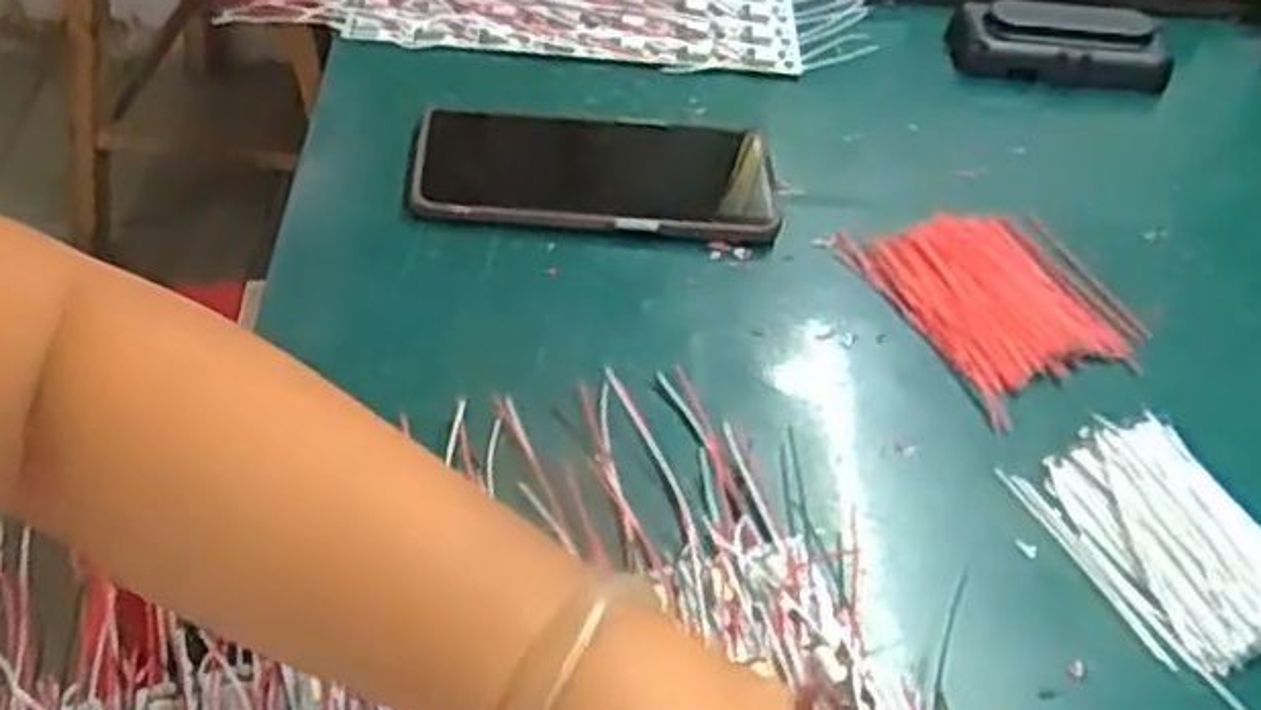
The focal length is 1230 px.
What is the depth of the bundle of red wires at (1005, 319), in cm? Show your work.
Edges: (836, 237), (1004, 421)
True size across the line of sight ~ 10.5 cm
Size in the image = sqrt((1004 - 836)**2 + (421 - 237)**2) = 249 px
Distance = focal length * true size / size in the image = 1230 * 10.5 / 249 = 51.9 cm
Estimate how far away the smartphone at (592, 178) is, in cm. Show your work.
Edges: (409, 159), (776, 192)
True size across the line of sight ~ 17.3 cm
Size in the image = sqrt((776 - 409)**2 + (192 - 159)**2) = 368 px
Distance = focal length * true size / size in the image = 1230 * 17.3 / 368 = 57.8 cm
